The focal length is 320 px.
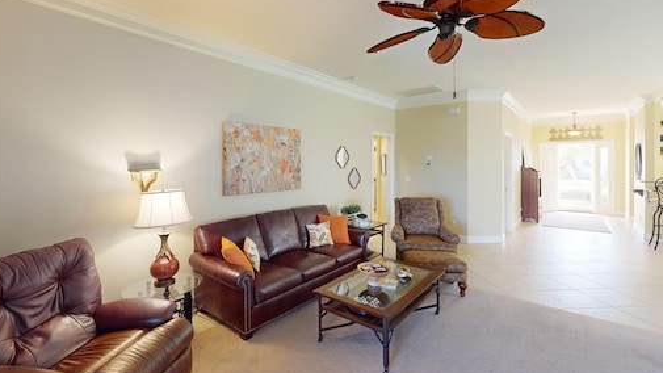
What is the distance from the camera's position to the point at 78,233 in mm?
2447

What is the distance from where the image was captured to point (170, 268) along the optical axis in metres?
2.51

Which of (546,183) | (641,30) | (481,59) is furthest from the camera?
(546,183)

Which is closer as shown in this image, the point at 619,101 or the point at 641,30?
the point at 641,30

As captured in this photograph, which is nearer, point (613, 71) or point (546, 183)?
point (613, 71)

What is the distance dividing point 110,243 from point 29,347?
110 cm

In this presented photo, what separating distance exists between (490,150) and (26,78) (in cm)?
624

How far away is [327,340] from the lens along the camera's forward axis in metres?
2.65

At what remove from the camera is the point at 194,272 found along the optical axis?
2.96m

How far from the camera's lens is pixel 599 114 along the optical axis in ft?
28.6

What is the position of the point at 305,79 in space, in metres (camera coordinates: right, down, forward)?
(-0.38, -1.50, 4.46)

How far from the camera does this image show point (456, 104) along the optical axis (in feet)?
19.4

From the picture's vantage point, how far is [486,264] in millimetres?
4711

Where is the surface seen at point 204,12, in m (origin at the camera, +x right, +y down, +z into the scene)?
(-1.11, -1.50, 2.71)

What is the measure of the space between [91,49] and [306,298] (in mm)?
2887

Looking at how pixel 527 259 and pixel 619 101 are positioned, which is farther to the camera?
pixel 619 101

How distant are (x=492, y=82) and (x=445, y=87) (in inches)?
26.9

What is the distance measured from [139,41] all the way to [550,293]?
4909 mm

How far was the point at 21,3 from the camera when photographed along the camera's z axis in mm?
2161

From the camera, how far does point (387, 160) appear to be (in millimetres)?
6672

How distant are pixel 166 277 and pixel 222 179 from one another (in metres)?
1.28

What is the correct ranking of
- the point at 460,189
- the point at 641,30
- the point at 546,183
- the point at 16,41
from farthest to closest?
the point at 546,183 > the point at 460,189 > the point at 641,30 > the point at 16,41

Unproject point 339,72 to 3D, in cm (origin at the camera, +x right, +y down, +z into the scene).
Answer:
(9, -158, 447)
